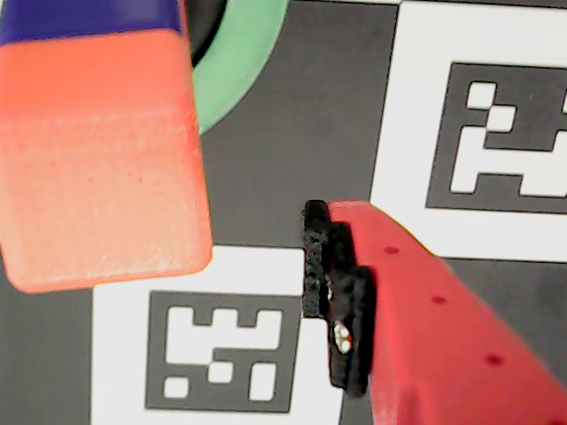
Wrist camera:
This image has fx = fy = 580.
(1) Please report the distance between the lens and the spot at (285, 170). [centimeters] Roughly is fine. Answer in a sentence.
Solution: Looking through the camera, the spot at (285, 170) is about 15 centimeters away.
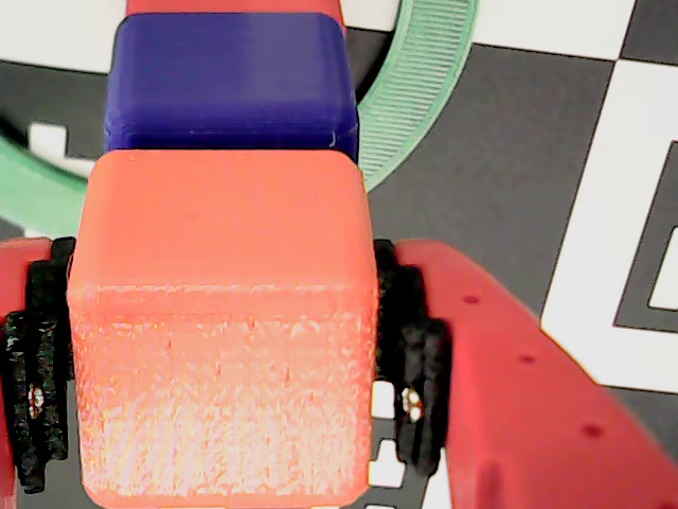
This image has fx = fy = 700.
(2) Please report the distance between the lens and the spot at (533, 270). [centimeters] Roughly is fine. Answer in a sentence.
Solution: Looking through the camera, the spot at (533, 270) is about 18 centimeters away.
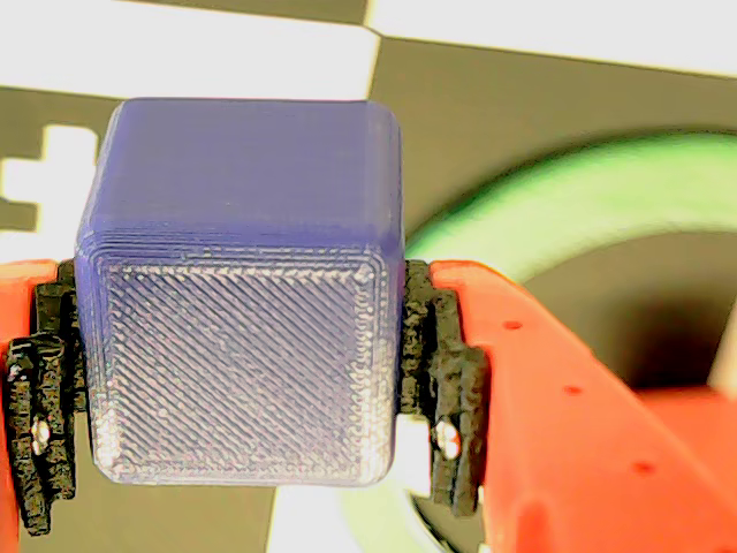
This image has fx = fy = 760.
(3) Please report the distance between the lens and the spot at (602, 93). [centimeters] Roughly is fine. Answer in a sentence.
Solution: Looking through the camera, the spot at (602, 93) is about 9 centimeters away.
